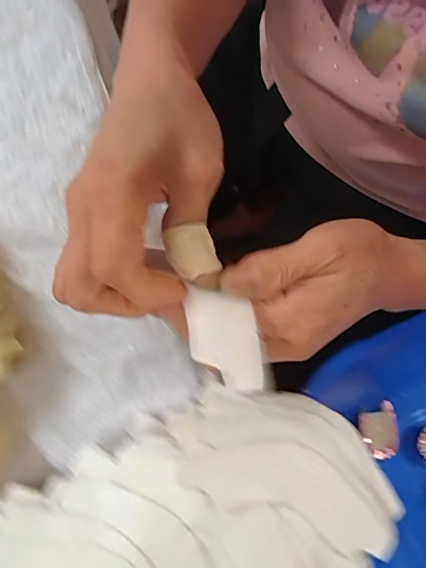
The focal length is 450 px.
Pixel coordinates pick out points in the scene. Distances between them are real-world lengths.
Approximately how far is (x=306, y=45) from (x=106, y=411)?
0.271 metres

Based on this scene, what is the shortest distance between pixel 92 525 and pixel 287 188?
0.310 m

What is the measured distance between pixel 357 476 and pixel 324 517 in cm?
3.5

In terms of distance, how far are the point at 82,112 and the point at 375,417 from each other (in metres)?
0.429

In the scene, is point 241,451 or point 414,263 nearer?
point 414,263

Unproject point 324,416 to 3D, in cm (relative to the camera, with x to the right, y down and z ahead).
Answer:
(6.9, 8.1, 27.7)

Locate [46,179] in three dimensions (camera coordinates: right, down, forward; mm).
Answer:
(-114, -72, 307)

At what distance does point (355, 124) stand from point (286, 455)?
22.0 cm

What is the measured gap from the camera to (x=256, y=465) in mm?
250

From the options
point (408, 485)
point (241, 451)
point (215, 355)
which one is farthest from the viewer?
point (408, 485)

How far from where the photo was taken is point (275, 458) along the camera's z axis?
0.254 metres

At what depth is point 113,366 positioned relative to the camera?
0.288m

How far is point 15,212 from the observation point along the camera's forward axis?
307mm

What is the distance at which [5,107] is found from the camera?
0.321 m

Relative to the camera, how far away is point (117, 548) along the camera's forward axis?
0.769ft

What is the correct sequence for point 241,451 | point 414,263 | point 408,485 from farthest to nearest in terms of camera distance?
point 408,485 → point 241,451 → point 414,263

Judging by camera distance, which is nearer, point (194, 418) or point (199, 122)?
point (199, 122)

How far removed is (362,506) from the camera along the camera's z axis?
0.260 meters

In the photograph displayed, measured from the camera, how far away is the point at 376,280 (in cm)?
21.1

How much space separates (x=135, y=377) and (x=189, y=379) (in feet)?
0.114

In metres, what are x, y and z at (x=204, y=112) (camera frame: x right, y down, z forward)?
(-0.004, -0.076, 0.192)

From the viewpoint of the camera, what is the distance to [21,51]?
1.069 feet

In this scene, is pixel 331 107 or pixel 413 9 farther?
pixel 331 107
